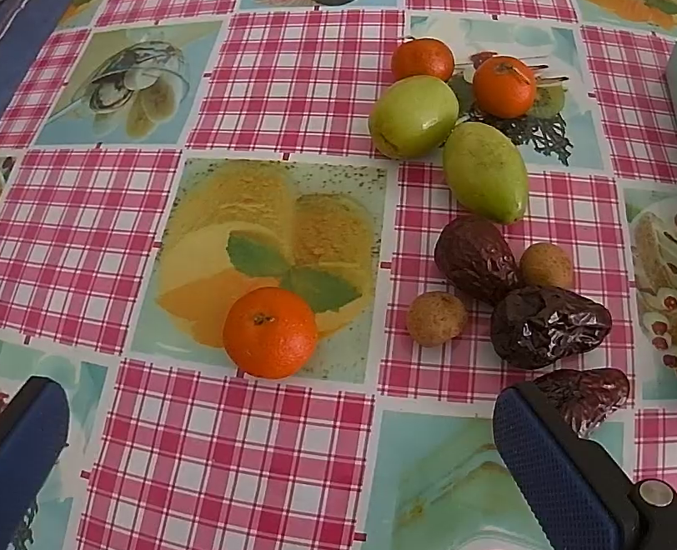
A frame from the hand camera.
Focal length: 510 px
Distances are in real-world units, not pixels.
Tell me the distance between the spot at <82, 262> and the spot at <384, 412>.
178 mm
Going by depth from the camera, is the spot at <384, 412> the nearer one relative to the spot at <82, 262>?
Yes
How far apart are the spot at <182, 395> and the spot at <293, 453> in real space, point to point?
59 mm
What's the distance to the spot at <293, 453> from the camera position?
211 mm
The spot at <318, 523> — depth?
197 mm
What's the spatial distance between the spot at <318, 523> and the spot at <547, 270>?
145 mm
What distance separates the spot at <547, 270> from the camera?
215 mm
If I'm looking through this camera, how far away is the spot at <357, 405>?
218 mm
